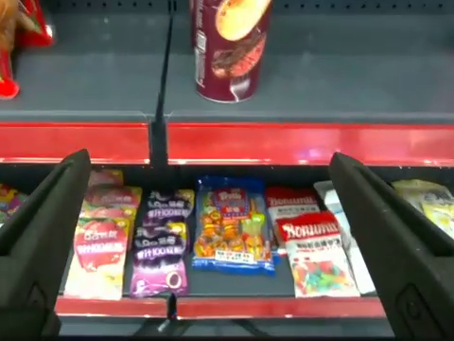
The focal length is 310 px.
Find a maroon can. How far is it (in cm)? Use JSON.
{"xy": [228, 47], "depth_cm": 26.9}
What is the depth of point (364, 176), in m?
0.108
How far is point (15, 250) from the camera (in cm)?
7.9
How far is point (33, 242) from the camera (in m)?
0.081
